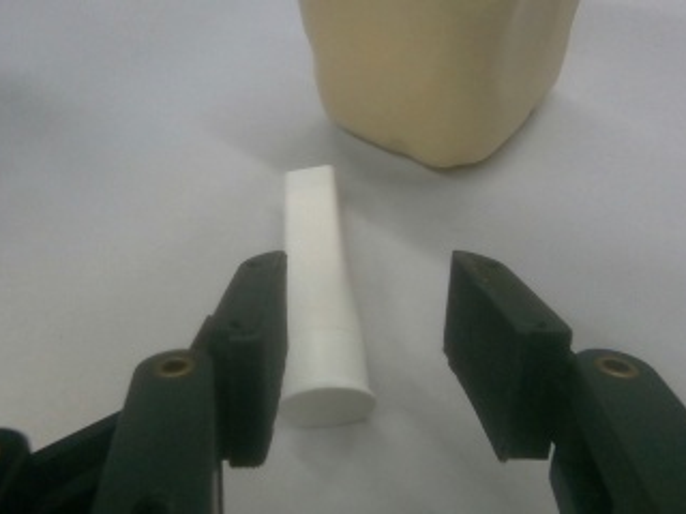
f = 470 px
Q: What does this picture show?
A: Two dark gripper fingers are open around a slim white object with a rounded end, lying on a pale surface near a larger cream-coloured object.
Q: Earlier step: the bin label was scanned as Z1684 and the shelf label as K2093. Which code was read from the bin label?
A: Z1684
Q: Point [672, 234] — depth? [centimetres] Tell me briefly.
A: Depth: 16.0cm.
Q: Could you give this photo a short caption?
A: Gripper over a white tube-like object
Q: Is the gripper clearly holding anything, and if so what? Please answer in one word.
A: Nothing
